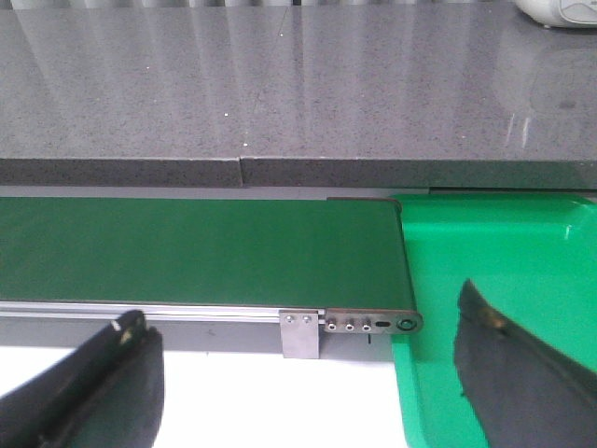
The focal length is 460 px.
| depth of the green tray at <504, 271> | 51 cm |
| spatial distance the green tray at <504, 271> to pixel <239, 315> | 30 cm |
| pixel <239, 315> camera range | 39 cm |
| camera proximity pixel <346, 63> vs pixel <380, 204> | pixel <380, 204> |
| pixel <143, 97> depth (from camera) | 66 cm |
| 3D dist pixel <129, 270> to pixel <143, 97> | 33 cm |
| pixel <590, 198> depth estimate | 54 cm |
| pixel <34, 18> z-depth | 100 cm |
